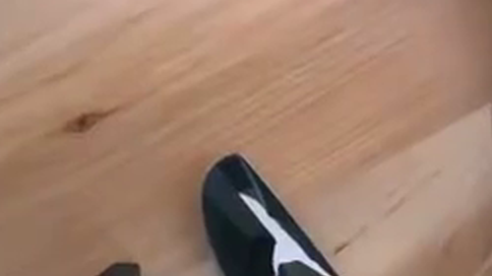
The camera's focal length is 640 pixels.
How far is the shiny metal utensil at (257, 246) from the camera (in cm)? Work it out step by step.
Physical size ≈ 1.6 cm
Endpoints: (223, 274), (292, 219)
Apparent size = √((292 - 223)² + (274 - 219)²) = 88 px
Depth = focal length · physical size / apparent size = 640 · 1.6 / 88 = 11.6 cm
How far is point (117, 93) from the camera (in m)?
0.107
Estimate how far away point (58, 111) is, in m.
0.105
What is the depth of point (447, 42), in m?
0.122
